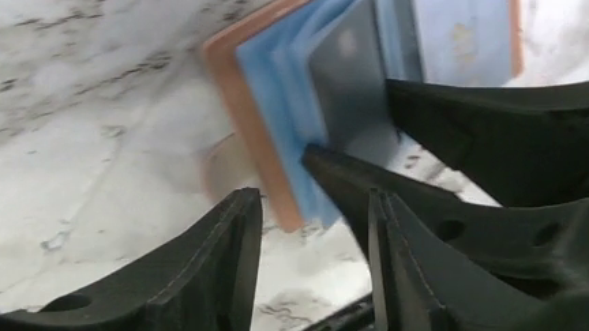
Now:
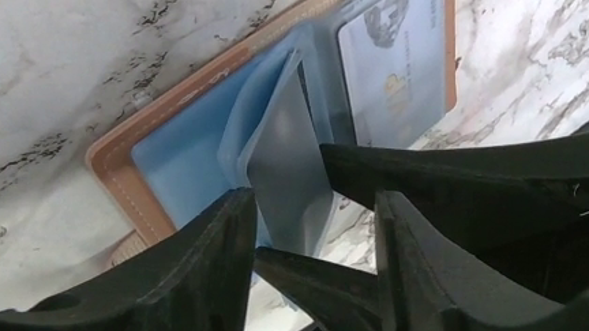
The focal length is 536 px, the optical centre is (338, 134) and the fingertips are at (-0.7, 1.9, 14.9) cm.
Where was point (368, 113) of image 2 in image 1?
[436, 56]
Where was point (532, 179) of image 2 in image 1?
[555, 110]
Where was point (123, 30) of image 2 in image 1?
out of view
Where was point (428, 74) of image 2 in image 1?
[493, 31]
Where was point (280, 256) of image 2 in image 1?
[338, 158]
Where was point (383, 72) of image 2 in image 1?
[449, 19]
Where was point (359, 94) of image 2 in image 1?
[426, 36]
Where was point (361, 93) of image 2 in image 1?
[428, 35]
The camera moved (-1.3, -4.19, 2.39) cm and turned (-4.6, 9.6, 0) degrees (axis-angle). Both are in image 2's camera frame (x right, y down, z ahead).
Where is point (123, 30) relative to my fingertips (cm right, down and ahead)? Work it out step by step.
Same point in image 1: out of view, so can't triangulate
Depth ≈ 14.0 cm
Right of the camera = (x - centre x) × depth / focal length = (123 - 338) × 14.0 / 536 = -5.6 cm
Down from the camera = (y - centre y) × depth / focal length = (30 - 134) × 14.0 / 536 = -2.7 cm
Offset = (right, down, depth) - fingertips = (-5.6, -2.7, 14.0) - (-0.7, 1.9, 14.9) = (-4.9, -4.6, -0.9) cm
Between the fingers? no
